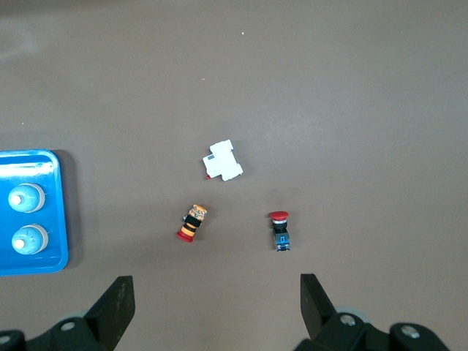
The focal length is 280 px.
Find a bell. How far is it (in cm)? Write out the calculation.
Pixel: (29, 238)
Opposite edges: (29, 225), (29, 254)
Apparent size = 254 - 225 = 29 px
Real size ≈ 6.1 cm
Depth = focal length · real size / apparent size = 280 · 6.1 / 29 = 58.9 cm
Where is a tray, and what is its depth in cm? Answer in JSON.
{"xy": [62, 220], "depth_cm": 58.9}
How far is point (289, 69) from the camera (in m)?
0.597
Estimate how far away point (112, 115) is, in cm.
60.7
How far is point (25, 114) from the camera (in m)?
0.609
